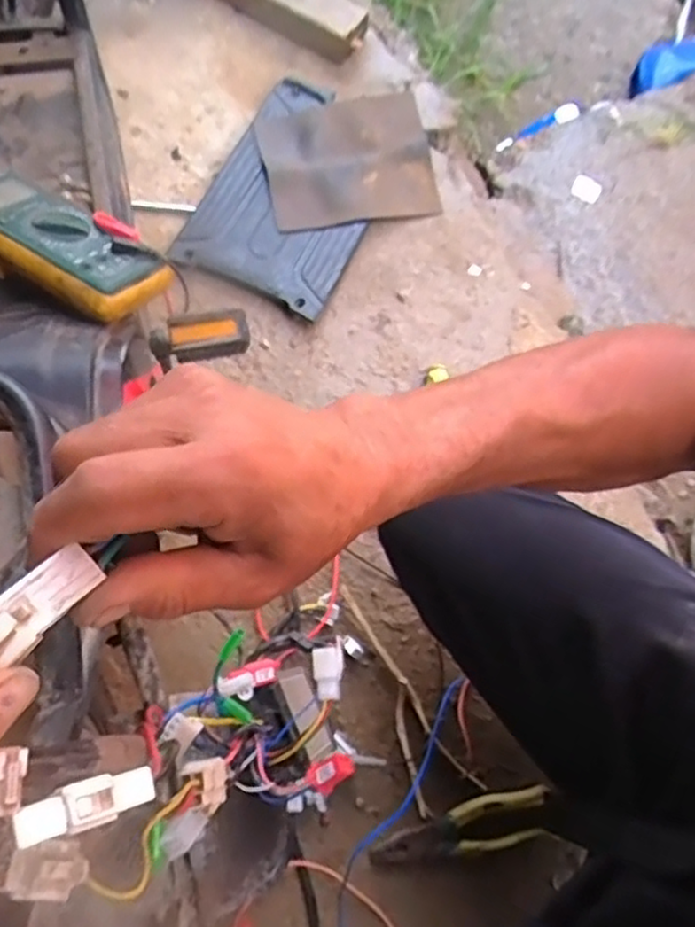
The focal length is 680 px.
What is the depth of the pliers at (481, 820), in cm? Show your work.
Opposite edges: (369, 851), (566, 815)
Physical size across the view ≈ 20.9 cm
Size in the image = √((566 − 369)² + (851 − 815)²) = 200 px
Distance = focal length × physical size ÷ size in the image = 680 × 20.9 ÷ 200 = 71.1 cm
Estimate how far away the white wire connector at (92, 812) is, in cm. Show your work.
Opposite edges: (13, 831), (153, 779)
Physical size across the view ≈ 4.5 cm
Size in the image = √((153 − 13)² + (831 − 779)²) = 149 px
Distance = focal length × physical size ÷ size in the image = 680 × 4.5 ÷ 149 = 20.5 cm
